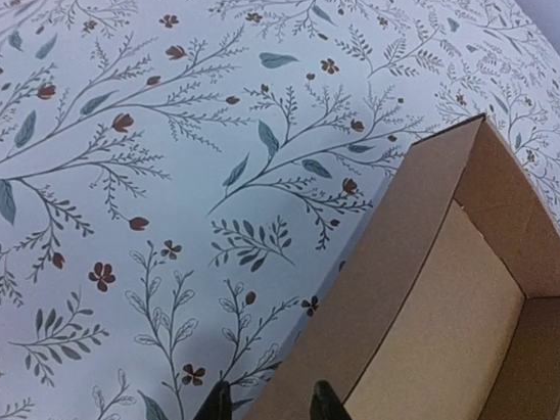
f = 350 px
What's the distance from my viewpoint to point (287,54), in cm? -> 27.1 cm.
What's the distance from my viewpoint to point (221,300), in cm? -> 19.9 cm.
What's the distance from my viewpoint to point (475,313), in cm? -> 21.4 cm.
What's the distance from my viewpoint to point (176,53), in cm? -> 24.7 cm.
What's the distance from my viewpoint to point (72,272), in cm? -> 18.3 cm.
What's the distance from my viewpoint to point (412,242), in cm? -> 14.1 cm.
